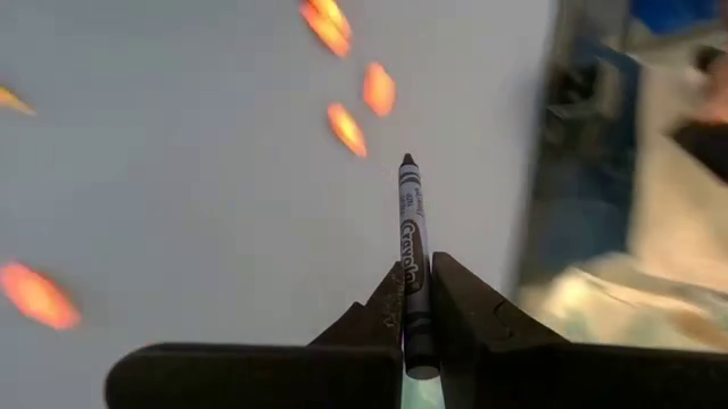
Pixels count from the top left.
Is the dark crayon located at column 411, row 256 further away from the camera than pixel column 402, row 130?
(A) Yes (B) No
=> (B) No
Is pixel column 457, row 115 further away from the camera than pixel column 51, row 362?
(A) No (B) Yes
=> (B) Yes
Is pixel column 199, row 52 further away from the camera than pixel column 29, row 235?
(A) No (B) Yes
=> (B) Yes
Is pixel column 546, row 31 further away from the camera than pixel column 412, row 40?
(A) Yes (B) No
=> (A) Yes
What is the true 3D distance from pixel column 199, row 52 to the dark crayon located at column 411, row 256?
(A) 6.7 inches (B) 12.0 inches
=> (A) 6.7 inches
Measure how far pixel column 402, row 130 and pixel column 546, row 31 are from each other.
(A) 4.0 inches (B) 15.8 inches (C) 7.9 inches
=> (C) 7.9 inches
